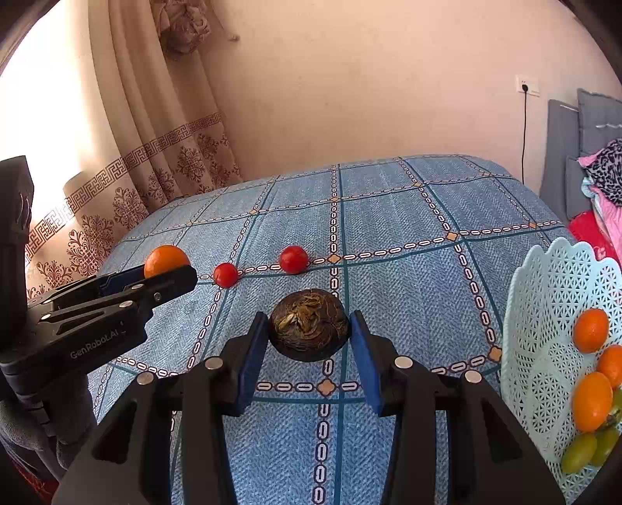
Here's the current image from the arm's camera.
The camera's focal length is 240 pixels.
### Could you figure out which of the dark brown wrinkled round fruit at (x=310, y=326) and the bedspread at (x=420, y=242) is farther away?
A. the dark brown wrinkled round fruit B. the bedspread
B

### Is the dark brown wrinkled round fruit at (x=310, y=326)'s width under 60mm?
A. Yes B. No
A

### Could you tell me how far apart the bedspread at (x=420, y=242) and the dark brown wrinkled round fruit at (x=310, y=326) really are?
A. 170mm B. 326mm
A

